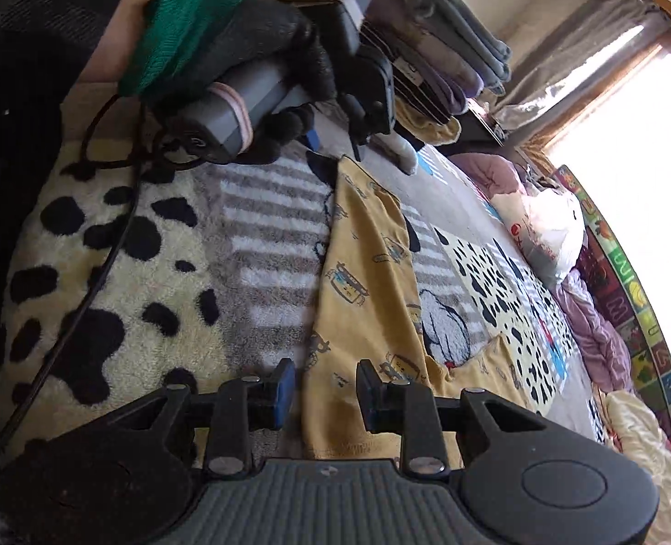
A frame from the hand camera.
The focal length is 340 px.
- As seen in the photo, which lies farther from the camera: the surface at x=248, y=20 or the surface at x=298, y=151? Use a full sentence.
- Between the surface at x=248, y=20 and the surface at x=298, y=151, the object deeper in the scene is the surface at x=298, y=151.
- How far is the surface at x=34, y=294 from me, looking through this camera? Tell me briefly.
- The depth at the surface at x=34, y=294 is 10.4cm.
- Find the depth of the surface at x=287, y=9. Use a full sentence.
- In this image, the depth of the surface at x=287, y=9 is roughly 12.3cm.
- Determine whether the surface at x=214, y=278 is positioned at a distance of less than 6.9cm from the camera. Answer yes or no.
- No.
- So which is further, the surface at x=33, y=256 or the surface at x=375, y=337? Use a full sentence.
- Ranking the surface at x=33, y=256 and the surface at x=375, y=337 by depth, the farther comes out as the surface at x=375, y=337.
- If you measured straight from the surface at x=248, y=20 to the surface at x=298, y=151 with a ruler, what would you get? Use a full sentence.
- The 3D distance between the surface at x=248, y=20 and the surface at x=298, y=151 comes to 18.9cm.
